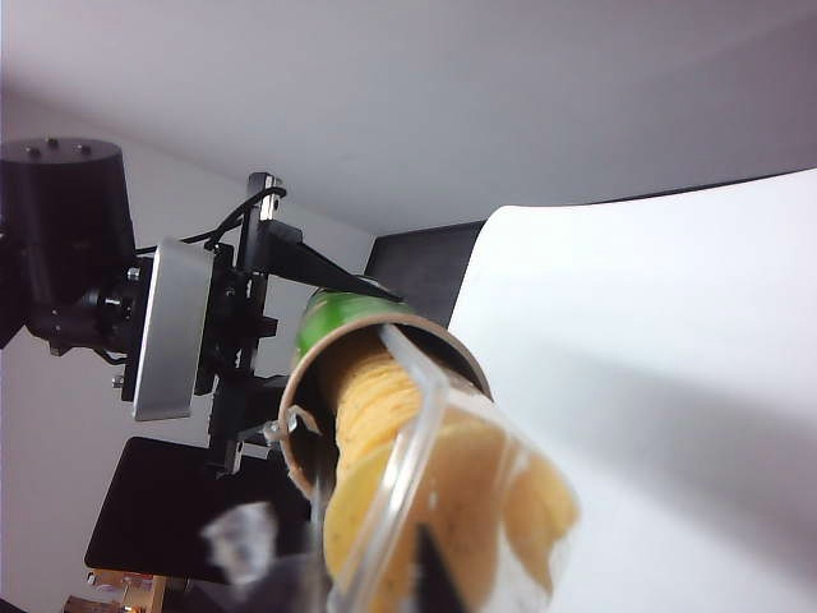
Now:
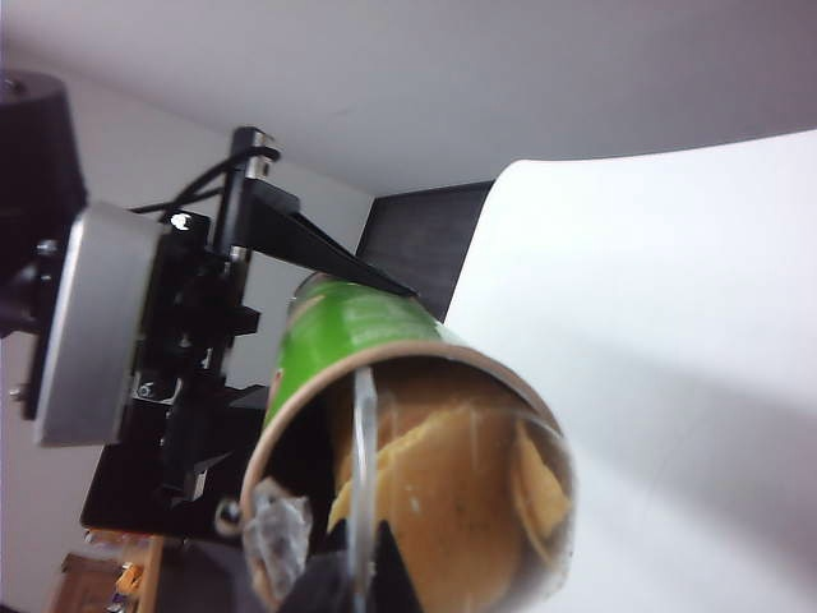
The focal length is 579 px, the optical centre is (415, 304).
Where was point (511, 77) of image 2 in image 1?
[502, 122]
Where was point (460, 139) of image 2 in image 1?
[456, 180]
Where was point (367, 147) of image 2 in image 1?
[367, 189]
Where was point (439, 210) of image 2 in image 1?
[438, 248]
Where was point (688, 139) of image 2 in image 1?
[672, 177]
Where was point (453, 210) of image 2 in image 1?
[451, 248]
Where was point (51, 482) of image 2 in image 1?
[54, 523]
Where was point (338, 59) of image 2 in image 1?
[340, 107]
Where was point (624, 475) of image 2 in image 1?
[602, 473]
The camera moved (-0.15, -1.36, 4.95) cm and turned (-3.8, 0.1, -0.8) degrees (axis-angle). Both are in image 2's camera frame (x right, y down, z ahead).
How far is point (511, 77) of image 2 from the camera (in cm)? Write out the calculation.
Match in image 1: (502, 122)
Lens distortion: small
Corrected for the turn = (502, 122) rotated by (3.8, -0.1, 0.8) degrees = (506, 80)
Shift in x = 506 - 511 = -5 px, too small to triangulate
Depth ≈ 124.9 cm
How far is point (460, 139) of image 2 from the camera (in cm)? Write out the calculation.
Match in image 1: (456, 180)
Lens distortion: small
Corrected for the turn = (456, 180) rotated by (3.8, -0.1, 0.8) degrees = (458, 140)
Shift in x = 458 - 460 = -2 px, too small to triangulate
Depth ≈ 183.4 cm
